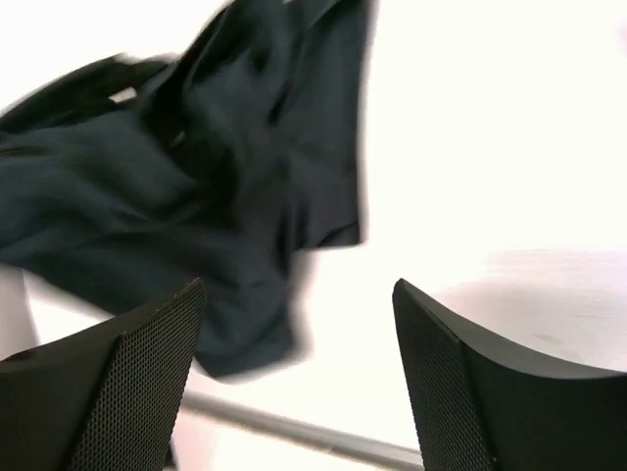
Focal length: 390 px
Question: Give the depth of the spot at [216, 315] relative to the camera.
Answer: 0.424 m

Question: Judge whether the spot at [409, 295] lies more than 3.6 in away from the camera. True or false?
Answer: True

